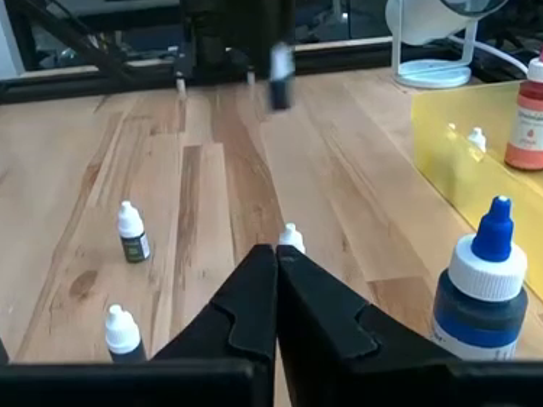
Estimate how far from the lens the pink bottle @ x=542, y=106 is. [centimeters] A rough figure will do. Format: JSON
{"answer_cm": 41}
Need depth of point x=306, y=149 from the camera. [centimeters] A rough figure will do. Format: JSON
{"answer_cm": 50}
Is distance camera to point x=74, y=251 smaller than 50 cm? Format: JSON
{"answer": true}
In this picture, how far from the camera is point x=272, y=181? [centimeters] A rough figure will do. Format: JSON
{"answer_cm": 45}
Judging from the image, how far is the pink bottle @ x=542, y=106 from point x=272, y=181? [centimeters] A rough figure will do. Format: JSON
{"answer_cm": 23}
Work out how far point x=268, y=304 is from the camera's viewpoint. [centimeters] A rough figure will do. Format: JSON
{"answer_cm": 8}
